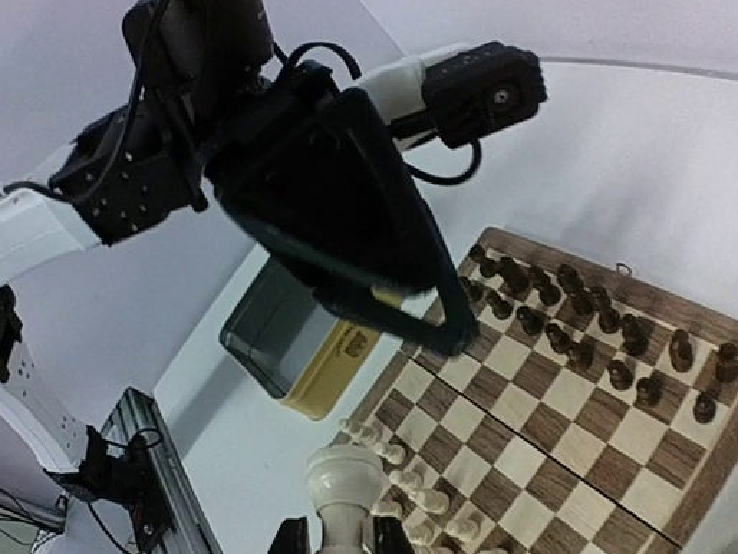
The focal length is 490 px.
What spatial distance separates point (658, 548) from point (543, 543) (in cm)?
7.7

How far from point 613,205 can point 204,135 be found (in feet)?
1.14

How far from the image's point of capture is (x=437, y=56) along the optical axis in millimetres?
207

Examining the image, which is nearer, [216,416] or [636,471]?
[636,471]

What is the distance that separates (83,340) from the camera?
0.68 m

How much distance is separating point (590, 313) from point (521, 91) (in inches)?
8.00

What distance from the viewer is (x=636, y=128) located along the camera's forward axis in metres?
0.43

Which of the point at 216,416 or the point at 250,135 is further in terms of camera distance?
the point at 216,416

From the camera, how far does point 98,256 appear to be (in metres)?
0.65

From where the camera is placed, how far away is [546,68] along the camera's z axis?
0.56m

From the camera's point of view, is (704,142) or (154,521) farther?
(154,521)

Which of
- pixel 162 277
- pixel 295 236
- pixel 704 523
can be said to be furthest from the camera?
pixel 162 277

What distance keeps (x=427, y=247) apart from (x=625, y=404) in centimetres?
23.1

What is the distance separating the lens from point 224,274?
2.555ft

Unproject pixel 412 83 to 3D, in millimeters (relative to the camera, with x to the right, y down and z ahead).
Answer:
(20, -85, 206)

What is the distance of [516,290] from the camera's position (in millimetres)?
395

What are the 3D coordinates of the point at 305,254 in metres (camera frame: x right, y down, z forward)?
(-0.021, -0.007, 0.163)

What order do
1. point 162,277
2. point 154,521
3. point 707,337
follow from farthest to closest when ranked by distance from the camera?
point 162,277 > point 154,521 > point 707,337

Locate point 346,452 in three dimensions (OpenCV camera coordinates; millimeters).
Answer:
(-5, 38, 102)

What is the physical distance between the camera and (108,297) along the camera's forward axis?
67.9 centimetres

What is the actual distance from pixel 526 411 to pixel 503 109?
0.22 m

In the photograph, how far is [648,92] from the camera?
441 millimetres

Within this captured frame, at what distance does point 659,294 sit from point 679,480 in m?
0.13
